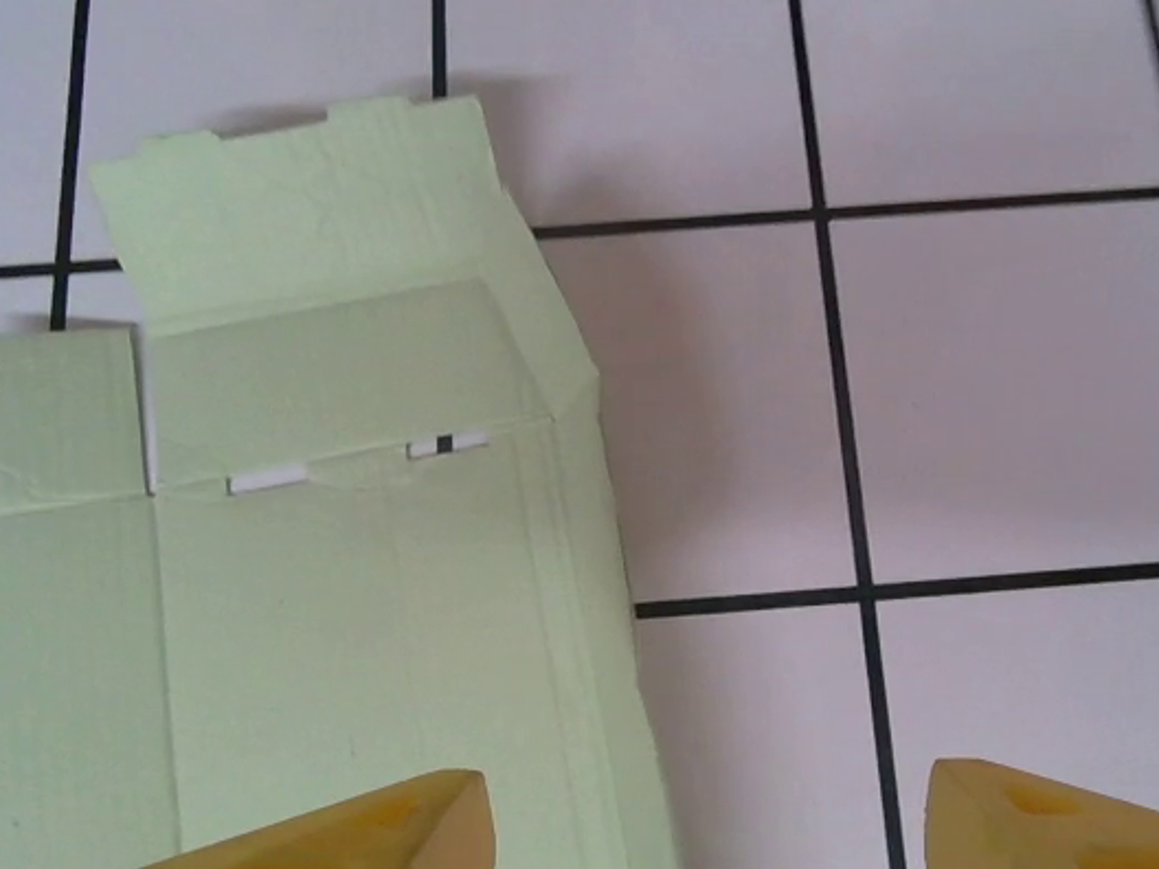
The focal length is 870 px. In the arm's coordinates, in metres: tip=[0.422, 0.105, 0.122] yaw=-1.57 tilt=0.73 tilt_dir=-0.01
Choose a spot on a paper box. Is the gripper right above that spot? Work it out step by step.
Paper box: pixel (339, 608)
Going straight down, the gripper lands at: (700, 766)
Offset right in the picture ≈ -0.086 m
Offset up in the picture ≈ 0.037 m
Picture right, in the arm's axes = (cos(yaw), sin(yaw)) = (cos(-1.57), sin(-1.57)) = (0.001, -1.000)
Picture up, in the arm's axes = (-sin(yaw), cos(yaw)) = (1.000, 0.001)
Move = offset right × picture right + offset up × picture up = -0.086 × (0.001, -1.000) + 0.037 × (1.000, 0.001) = (0.037, 0.086) m
New position = tip + move = (0.422, 0.105) + (0.037, 0.086) = (0.459, 0.191) m
Distance to move = √(0.037² + 0.086²) = 0.094 m
Lined up (within 0.02 m)? 0.094 ≥ 0.02, so no
